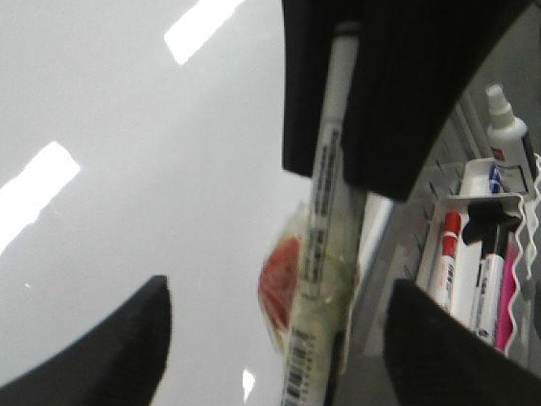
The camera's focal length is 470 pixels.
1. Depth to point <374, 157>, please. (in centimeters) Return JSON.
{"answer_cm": 11.6}
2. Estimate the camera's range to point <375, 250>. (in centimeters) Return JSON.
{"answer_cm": 30.0}
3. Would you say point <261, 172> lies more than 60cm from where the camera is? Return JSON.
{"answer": false}
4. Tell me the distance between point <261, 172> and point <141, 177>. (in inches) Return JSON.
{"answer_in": 3.0}
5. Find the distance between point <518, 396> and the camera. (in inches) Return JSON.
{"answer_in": 2.8}
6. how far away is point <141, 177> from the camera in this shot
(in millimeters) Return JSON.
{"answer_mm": 286}
